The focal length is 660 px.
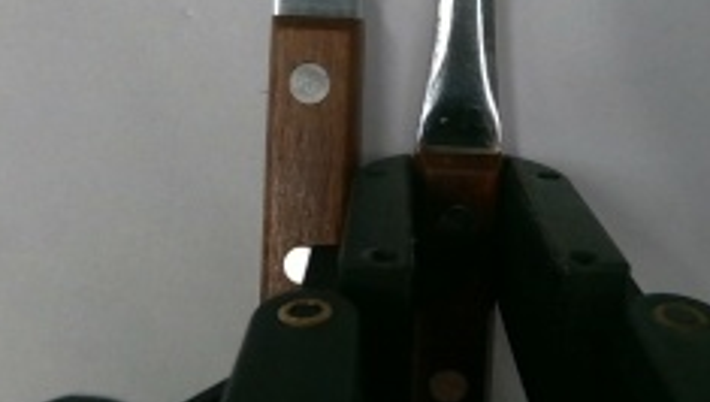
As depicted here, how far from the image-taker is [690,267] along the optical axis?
0.343 ft

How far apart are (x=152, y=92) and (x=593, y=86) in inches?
2.73

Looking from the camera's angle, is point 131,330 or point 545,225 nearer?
point 545,225

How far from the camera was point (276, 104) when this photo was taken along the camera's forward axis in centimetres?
9.6

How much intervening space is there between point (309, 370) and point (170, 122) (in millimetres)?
59

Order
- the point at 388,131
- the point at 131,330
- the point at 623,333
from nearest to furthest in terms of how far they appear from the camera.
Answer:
the point at 623,333 → the point at 388,131 → the point at 131,330

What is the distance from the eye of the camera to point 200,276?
0.372ft

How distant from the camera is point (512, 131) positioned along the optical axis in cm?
9.0

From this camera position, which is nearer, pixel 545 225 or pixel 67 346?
pixel 545 225

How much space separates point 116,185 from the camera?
11.1 cm

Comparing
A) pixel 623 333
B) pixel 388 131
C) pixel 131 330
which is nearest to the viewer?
pixel 623 333

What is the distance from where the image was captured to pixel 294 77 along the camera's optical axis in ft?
0.310

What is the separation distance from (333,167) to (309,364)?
40 millimetres

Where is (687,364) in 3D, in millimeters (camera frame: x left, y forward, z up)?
(-31, 61, -15)

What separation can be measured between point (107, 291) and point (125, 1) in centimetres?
4.9

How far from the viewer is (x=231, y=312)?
11.5cm

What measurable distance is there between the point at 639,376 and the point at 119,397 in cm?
9.2

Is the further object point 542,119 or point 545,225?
point 542,119

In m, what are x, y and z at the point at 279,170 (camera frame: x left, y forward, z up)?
(0.011, 0.098, 0.005)

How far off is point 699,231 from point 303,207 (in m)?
0.063

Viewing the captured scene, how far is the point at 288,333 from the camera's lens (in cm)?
6.7

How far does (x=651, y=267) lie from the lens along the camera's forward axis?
4.14 inches

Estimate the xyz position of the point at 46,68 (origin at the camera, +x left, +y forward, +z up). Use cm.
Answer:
(4.9, 10.6, 2.1)
